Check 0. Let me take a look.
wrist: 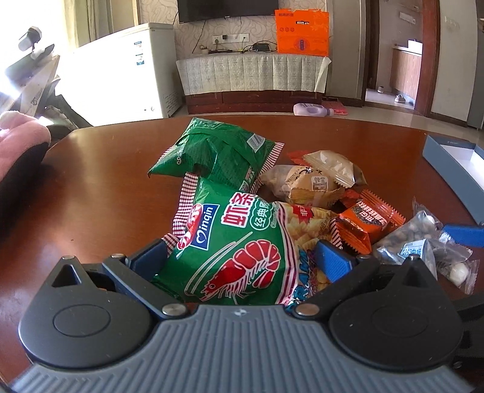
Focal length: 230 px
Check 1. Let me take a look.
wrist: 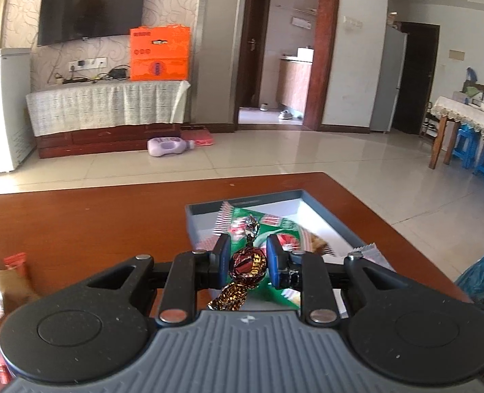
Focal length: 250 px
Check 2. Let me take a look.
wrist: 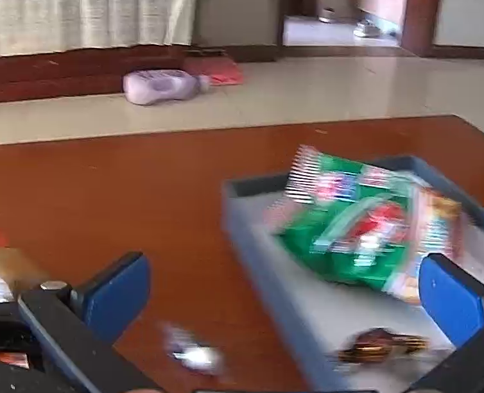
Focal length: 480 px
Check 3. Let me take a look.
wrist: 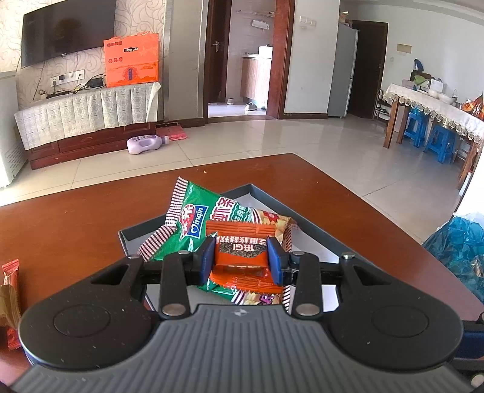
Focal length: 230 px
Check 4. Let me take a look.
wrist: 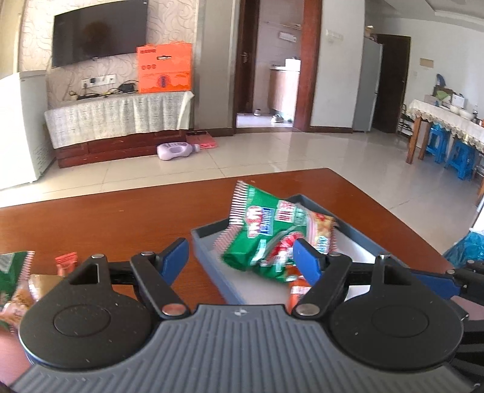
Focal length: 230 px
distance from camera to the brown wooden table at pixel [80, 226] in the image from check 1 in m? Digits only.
0.313
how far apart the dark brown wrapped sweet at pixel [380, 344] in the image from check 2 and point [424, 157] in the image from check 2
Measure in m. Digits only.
0.327
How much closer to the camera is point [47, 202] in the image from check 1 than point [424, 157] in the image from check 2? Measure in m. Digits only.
0.174
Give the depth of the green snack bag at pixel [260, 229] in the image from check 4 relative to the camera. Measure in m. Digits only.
0.229
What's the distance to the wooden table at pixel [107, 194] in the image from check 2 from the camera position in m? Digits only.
0.430
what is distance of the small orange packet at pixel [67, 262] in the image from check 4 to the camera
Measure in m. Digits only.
0.222
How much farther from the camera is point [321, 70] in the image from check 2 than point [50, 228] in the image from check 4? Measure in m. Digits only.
2.121
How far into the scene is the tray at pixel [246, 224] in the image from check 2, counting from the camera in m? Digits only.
0.329
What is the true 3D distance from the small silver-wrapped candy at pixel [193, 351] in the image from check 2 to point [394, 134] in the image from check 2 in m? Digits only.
0.418
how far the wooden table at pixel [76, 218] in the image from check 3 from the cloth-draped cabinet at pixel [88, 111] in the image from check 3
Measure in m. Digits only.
1.562
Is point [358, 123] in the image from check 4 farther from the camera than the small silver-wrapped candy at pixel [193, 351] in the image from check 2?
yes
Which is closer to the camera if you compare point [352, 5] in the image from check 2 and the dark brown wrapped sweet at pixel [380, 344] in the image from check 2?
dark brown wrapped sweet at pixel [380, 344] in the image from check 2
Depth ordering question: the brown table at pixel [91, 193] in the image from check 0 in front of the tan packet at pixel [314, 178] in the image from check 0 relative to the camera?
no
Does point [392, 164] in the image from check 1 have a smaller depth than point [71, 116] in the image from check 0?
no
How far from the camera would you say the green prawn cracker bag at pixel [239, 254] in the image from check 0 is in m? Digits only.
0.105
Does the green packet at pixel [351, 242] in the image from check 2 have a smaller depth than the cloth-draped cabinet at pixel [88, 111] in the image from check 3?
yes
